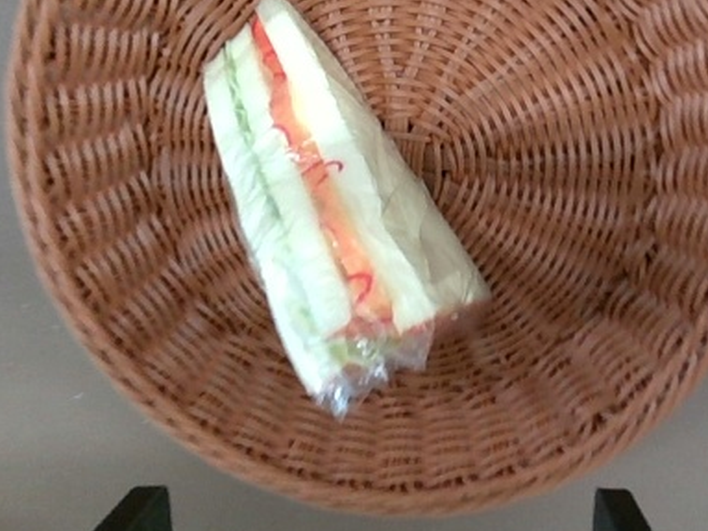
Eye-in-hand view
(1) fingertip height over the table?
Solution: about 17.6 centimeters
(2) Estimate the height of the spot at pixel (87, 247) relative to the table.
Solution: about 4.2 centimeters
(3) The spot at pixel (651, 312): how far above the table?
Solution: about 3.3 centimeters
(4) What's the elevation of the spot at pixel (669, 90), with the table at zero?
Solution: about 1.9 centimeters
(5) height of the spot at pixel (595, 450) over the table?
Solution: about 5.3 centimeters
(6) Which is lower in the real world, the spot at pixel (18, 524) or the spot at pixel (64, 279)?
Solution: the spot at pixel (18, 524)
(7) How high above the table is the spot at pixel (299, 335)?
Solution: about 11.5 centimeters
